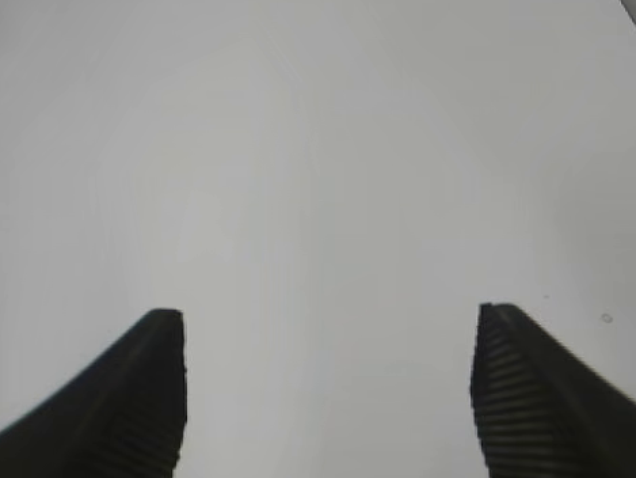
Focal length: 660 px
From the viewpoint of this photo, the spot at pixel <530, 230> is 0.419 m away.
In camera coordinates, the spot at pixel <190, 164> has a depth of 0.453 m.
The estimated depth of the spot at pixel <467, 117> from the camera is 0.475 m.
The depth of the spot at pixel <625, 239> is 0.415 m.
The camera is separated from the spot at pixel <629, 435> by 0.078 m.
